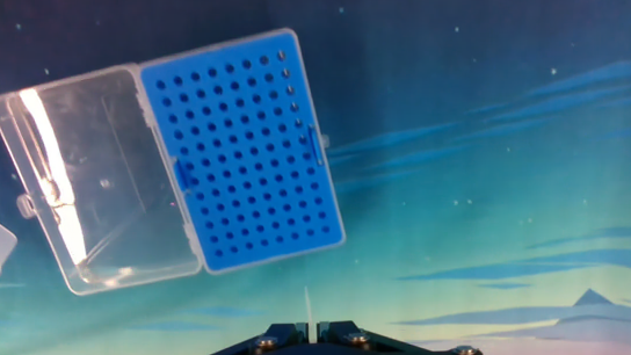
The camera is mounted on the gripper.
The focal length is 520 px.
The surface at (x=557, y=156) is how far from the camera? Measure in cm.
about 32.3 cm

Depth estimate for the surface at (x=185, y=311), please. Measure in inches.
about 13.7 in

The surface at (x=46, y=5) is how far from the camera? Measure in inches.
about 11.3 in

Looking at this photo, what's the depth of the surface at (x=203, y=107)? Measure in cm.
about 27.3 cm

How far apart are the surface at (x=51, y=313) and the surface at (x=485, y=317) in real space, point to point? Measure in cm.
about 29.1 cm

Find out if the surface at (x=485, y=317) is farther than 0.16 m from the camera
yes

